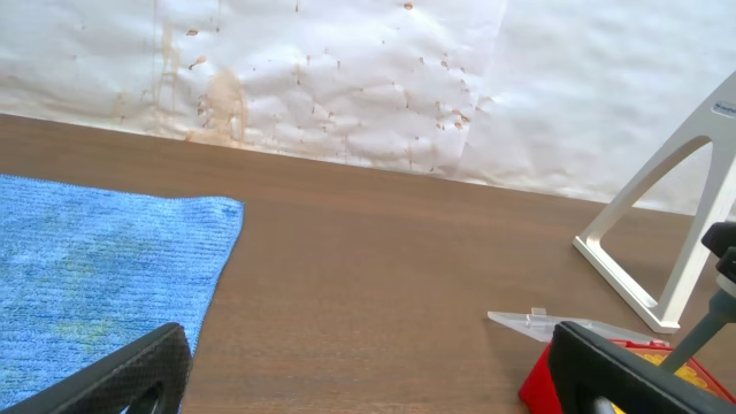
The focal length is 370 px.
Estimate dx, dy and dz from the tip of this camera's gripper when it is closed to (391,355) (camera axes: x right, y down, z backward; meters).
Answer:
(0.026, 0.086, -0.211)

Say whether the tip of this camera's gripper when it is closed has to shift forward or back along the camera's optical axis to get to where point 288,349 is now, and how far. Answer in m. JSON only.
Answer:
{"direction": "forward", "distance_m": 0.197}

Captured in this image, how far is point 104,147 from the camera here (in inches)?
20.30

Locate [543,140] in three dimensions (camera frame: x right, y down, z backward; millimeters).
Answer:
(320, -118, -649)

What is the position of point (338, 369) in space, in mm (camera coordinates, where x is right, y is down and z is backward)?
(-16, 124, -286)

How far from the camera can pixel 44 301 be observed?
0.283 metres

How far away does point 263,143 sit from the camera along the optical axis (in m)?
0.606

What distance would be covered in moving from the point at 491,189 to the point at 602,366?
0.616 m

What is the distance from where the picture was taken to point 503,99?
60.8 cm

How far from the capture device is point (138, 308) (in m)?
0.295

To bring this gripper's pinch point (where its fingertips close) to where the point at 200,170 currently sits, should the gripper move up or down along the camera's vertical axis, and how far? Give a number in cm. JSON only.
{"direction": "up", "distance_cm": 8.8}

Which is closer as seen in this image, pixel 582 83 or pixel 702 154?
pixel 582 83

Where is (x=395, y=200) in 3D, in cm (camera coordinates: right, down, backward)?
(5.1, -1.1, -54.7)

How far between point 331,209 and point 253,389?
0.868ft

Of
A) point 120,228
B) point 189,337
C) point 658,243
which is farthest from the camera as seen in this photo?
point 658,243

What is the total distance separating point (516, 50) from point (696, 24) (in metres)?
0.295

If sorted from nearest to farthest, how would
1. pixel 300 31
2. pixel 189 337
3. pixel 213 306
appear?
pixel 189 337
pixel 213 306
pixel 300 31

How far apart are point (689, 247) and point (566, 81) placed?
33.3 cm

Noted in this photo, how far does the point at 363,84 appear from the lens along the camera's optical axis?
57.6 cm

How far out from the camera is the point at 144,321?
285 mm

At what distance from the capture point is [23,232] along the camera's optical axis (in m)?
0.340

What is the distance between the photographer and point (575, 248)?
0.527 meters

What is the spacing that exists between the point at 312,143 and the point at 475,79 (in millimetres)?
279

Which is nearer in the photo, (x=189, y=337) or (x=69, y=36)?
(x=189, y=337)

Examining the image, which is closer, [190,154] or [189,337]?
[189,337]

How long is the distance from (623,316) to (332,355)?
1.112ft

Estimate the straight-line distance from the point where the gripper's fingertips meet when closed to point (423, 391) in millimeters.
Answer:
220
